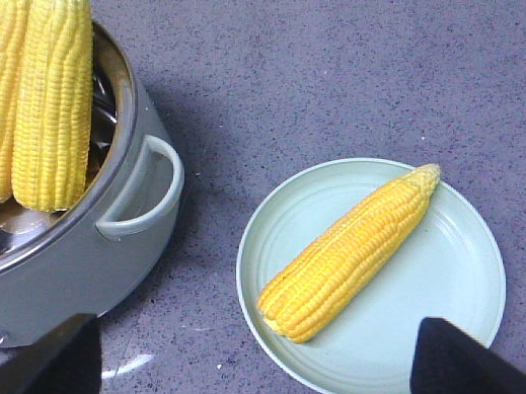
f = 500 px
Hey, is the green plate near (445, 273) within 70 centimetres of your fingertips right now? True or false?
true
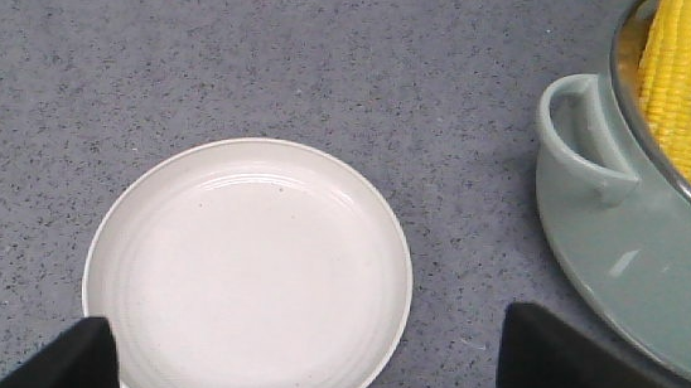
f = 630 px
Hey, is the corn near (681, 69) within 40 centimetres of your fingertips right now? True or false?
true
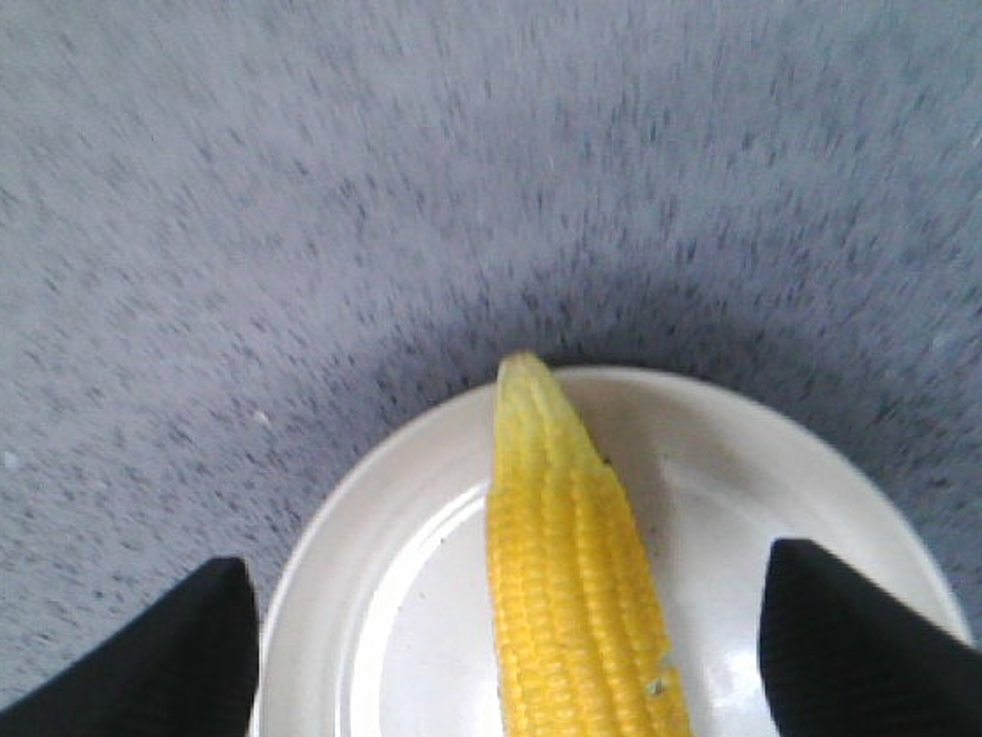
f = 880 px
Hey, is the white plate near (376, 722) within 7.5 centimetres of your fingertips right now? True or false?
false
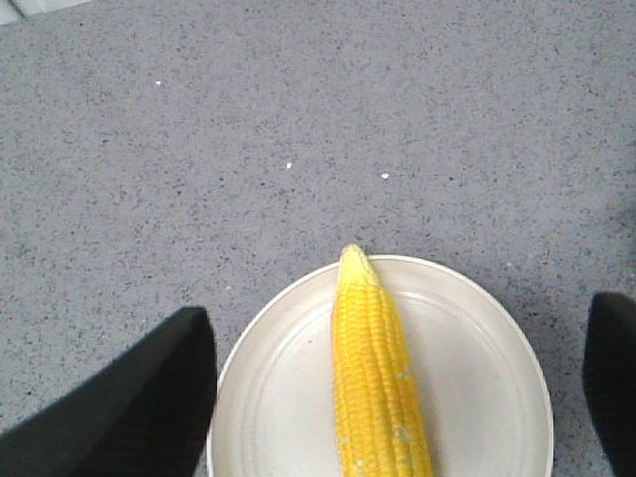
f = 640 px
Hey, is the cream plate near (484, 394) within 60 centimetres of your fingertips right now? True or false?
true
